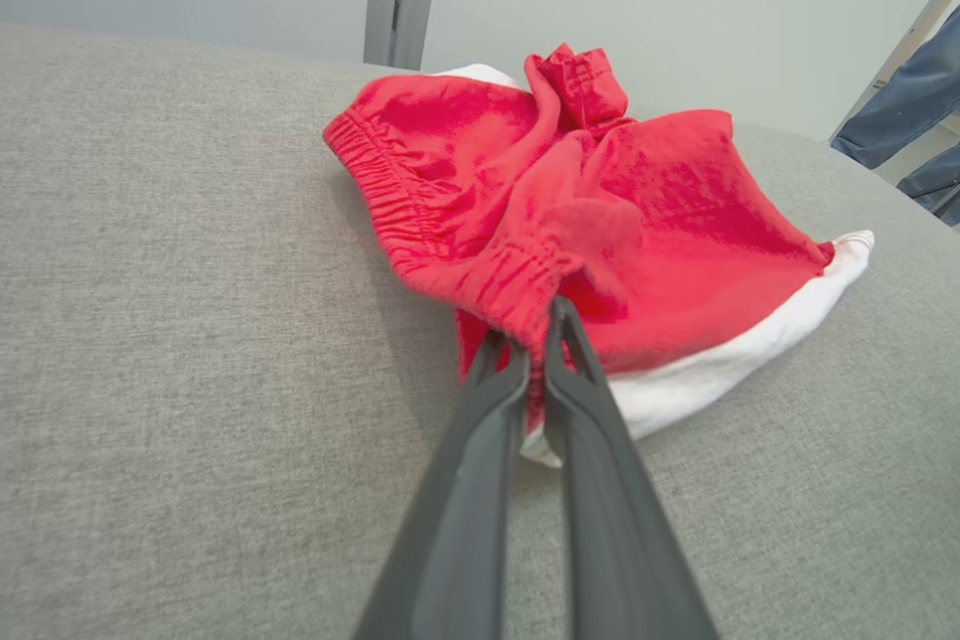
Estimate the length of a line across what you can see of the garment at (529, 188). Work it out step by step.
Actual span: about 21.1 cm
Endpoints: (393, 76), (749, 371)
Span in the image = sqrt((749 - 393)^2 + (371 - 76)^2) = 462 px
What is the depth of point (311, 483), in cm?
13.3
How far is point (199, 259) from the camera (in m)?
0.171
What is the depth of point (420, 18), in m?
0.615
